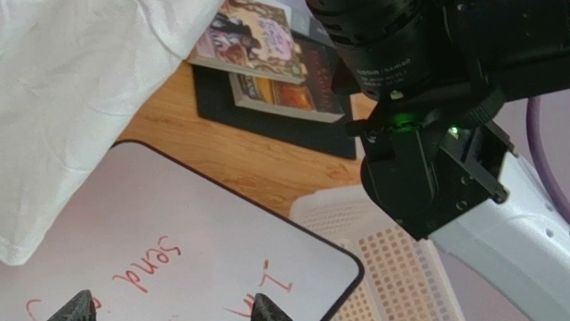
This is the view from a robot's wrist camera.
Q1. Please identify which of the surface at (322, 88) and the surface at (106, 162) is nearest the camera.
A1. the surface at (106, 162)

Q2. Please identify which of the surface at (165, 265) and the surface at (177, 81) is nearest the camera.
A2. the surface at (165, 265)

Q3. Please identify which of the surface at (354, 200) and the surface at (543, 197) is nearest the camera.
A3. the surface at (543, 197)

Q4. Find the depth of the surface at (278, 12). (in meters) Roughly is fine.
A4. 0.97 m

